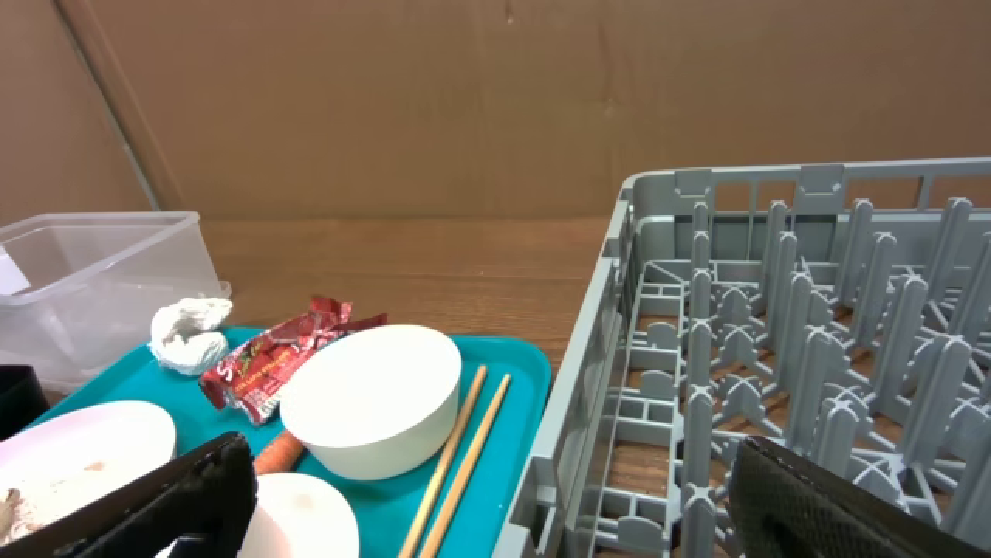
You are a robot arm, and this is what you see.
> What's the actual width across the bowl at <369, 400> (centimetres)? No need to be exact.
Approximately 11 centimetres
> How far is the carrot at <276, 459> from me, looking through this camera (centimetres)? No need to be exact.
Approximately 32 centimetres
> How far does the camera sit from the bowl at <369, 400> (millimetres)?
Approximately 328 millimetres
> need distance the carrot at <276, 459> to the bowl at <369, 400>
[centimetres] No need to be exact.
Approximately 7 centimetres
